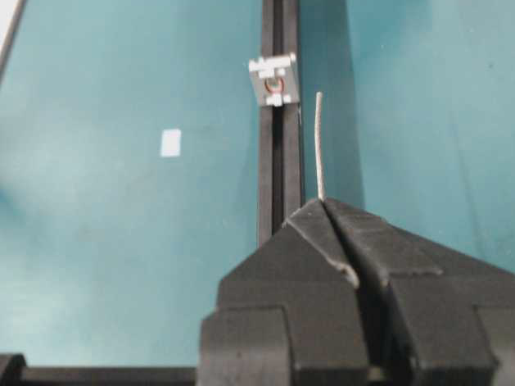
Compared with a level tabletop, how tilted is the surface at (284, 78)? 88°
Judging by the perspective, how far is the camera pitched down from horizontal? 59°
